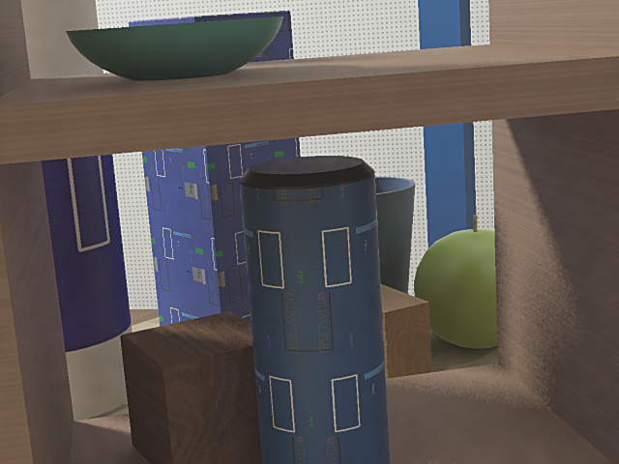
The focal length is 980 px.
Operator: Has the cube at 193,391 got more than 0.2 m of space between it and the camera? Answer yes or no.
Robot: yes
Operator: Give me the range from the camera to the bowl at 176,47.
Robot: Around 0.346 m.
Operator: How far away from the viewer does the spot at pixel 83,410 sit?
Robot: 0.536 m, roughly.
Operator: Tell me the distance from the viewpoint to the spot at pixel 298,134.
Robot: It's about 0.313 m away.
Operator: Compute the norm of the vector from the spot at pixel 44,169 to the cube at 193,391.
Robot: Around 0.167 m.
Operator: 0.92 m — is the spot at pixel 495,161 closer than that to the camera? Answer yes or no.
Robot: yes
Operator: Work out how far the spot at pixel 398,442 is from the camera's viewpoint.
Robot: The depth is 0.442 m.
